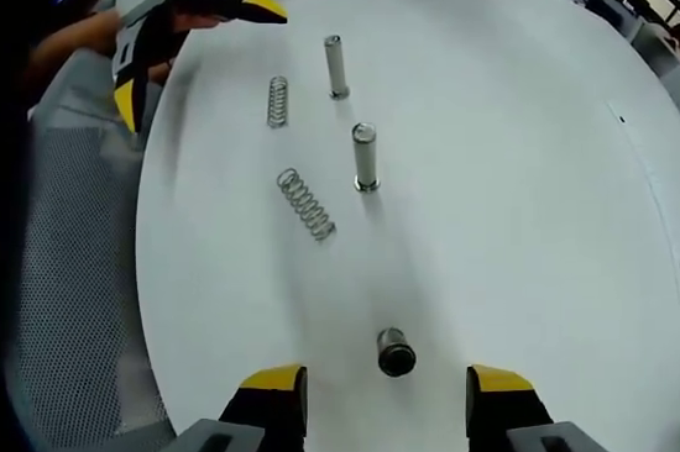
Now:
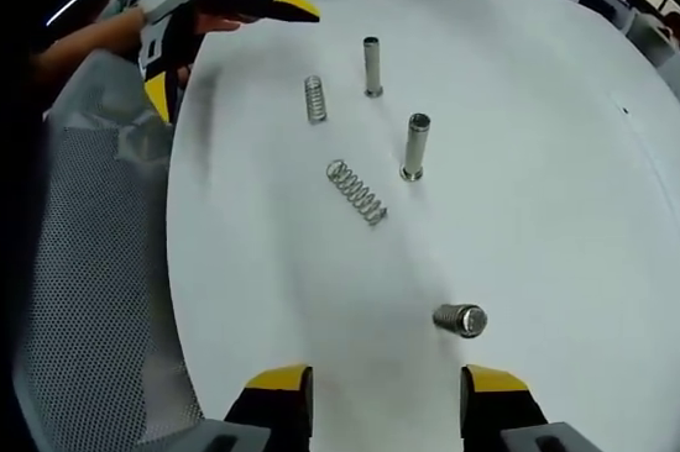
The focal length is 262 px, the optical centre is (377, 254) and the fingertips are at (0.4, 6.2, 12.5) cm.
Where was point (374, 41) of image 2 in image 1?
[335, 40]
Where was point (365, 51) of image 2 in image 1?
[327, 51]
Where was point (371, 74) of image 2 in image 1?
[335, 75]
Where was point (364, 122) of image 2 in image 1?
[326, 127]
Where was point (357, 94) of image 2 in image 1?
[323, 96]
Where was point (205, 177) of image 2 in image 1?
[173, 179]
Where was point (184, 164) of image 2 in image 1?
[155, 166]
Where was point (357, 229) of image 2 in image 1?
[306, 242]
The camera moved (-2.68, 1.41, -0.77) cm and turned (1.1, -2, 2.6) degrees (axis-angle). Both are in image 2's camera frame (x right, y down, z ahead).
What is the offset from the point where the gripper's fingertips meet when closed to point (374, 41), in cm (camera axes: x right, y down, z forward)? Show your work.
Same point in image 1: (335, 40)
Lens distortion: too large to triangulate
Estimated depth ≈ 14.4 cm
Right of the camera ≈ -0.2 cm
Down from the camera ≈ -15.6 cm
From the fingertips = (right, down, depth) − fingertips = (-0.2, -15.6, 14.4) − (0.4, 6.2, 12.5) = (-0.6, -21.8, 1.9) cm
Between the fingers? no
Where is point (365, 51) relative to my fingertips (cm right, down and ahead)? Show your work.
Same point in image 1: (327, 51)
Lens distortion: too large to triangulate
Estimated depth ≈ 15.2 cm
Right of the camera ≈ -0.9 cm
Down from the camera ≈ -15.2 cm
From the fingertips = (right, down, depth) − fingertips = (-0.9, -15.2, 15.2) − (0.4, 6.2, 12.5) = (-1.3, -21.4, 2.7) cm
Between the fingers? no
